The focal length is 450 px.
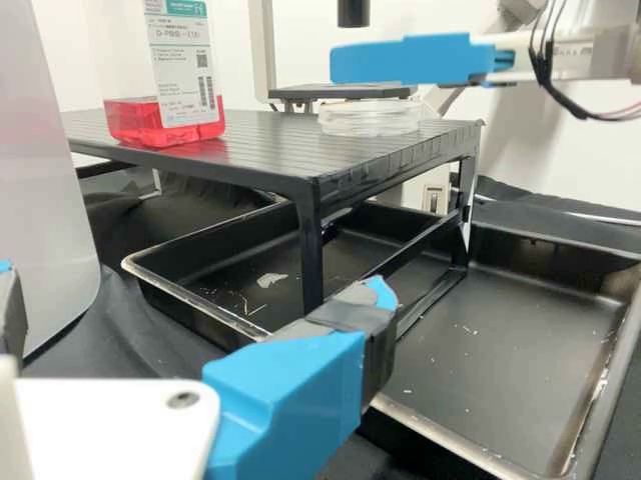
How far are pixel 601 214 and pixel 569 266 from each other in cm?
26.4

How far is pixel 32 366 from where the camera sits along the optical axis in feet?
1.090

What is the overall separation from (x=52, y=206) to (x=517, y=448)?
0.357m

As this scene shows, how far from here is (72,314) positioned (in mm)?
372

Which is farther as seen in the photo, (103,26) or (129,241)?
(129,241)

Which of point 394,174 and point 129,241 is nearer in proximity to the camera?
point 394,174

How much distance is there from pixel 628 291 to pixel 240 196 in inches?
20.03

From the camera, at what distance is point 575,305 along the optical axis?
15.07 inches

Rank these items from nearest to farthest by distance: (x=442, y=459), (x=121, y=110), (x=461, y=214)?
(x=442, y=459), (x=121, y=110), (x=461, y=214)

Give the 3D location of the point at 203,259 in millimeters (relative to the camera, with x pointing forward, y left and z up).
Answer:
(459, 117, -18)

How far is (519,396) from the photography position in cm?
28.8

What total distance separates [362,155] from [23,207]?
246 mm

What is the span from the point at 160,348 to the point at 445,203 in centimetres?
44.3

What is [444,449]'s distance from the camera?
20.3cm

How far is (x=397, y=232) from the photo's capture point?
0.520m

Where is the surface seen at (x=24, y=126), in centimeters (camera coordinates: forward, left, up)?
(32.2, 20.8, 8.2)

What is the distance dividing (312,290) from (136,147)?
18.4 centimetres

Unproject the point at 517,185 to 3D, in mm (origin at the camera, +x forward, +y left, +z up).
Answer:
(753, -332, 94)

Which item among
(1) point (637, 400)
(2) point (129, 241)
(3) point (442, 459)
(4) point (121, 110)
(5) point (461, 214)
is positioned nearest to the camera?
(3) point (442, 459)

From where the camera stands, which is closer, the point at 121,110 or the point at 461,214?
the point at 121,110

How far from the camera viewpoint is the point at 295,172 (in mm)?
237

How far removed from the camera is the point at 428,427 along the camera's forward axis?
204mm

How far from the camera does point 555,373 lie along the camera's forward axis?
30.7cm
